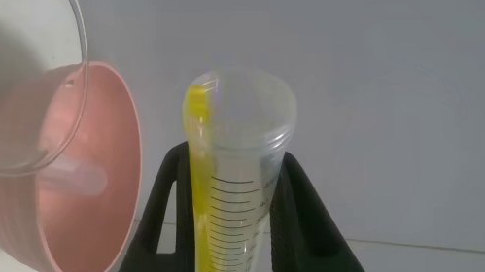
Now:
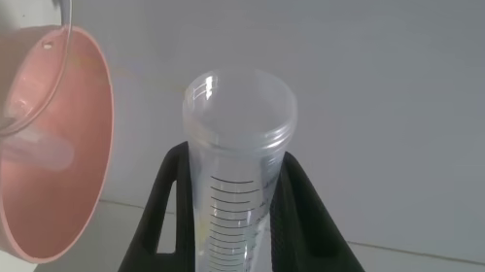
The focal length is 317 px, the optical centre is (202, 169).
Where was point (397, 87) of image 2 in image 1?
[424, 75]
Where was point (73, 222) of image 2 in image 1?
[111, 243]
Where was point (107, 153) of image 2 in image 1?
[137, 174]
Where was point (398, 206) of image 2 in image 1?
[445, 199]
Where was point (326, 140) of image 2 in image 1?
[355, 138]
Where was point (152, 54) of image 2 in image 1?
[171, 75]
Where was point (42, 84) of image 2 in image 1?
[71, 116]
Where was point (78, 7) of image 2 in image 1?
[99, 41]
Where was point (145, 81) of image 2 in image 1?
[167, 101]
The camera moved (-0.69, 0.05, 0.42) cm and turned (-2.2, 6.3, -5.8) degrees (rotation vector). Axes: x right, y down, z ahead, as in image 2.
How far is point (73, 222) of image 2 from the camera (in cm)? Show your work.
Match in image 1: (111, 243)
Lens distortion: small
Corrected for the turn = (111, 243) rotated by (2.2, -6.3, 5.8) degrees = (66, 221)
Parallax in x = 66 − 73 = -7 px, too small to triangulate
Depth by eye ≈ 23.8 cm
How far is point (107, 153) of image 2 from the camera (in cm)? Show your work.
Match in image 1: (137, 174)
Lens distortion: small
Corrected for the turn = (137, 174) rotated by (2.2, -6.3, 5.8) degrees = (100, 153)
Parallax in x = 100 − 107 = -7 px, too small to triangulate
Depth by eye ≈ 27.0 cm
